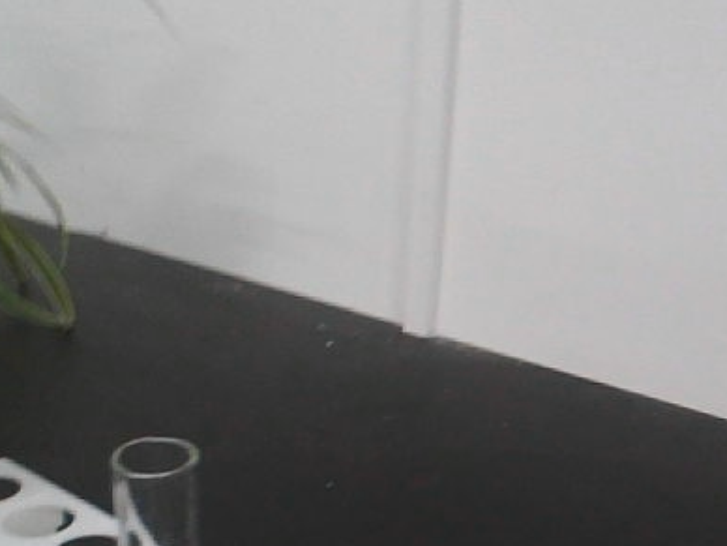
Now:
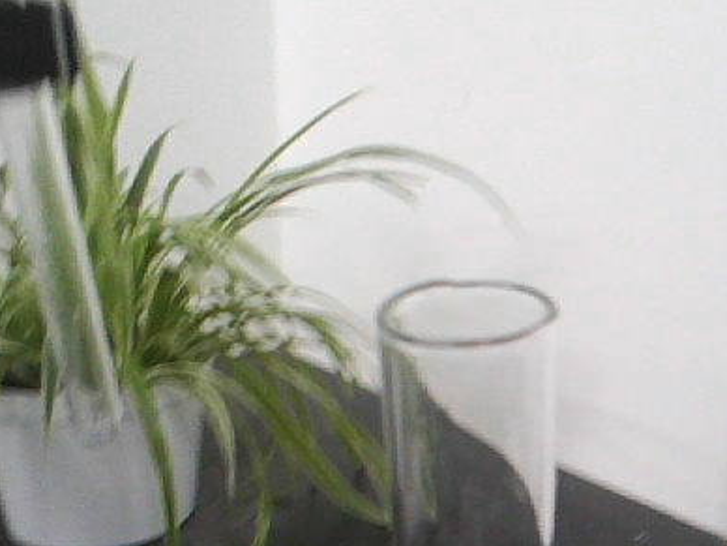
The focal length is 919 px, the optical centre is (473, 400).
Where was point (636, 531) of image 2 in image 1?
[316, 324]
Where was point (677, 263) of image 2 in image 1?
[340, 64]
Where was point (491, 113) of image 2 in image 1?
out of view
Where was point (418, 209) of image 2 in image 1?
[64, 11]
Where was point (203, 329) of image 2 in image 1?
out of view
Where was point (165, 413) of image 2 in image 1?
out of view
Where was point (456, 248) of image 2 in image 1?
[111, 54]
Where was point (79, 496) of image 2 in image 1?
out of view
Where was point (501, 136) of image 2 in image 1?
out of view
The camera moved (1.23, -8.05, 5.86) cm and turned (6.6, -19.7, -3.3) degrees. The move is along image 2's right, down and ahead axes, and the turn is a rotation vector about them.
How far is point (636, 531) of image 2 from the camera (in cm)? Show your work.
In image 1: (316, 324)
Lens distortion: small
With the camera's turn undone = (316, 324) rotated by (-6.6, 19.7, 3.3) degrees = (637, 431)
Parallax in y = 431 - 531 = -100 px
Pixels from centre = 431 - 400 = 31 px
Depth = (focal length · move down - pixels from centre · move ahead) / parallax = (919 · (-8.05) - 31 · 5.86) / (-100) = (-7397.95 - 181.66) / (-100) = -7579.61 / (-100) = 75.8 cm
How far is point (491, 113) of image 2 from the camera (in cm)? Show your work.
In image 1: out of view, so can't triangulate
Depth by eye ≈ 87.1 cm
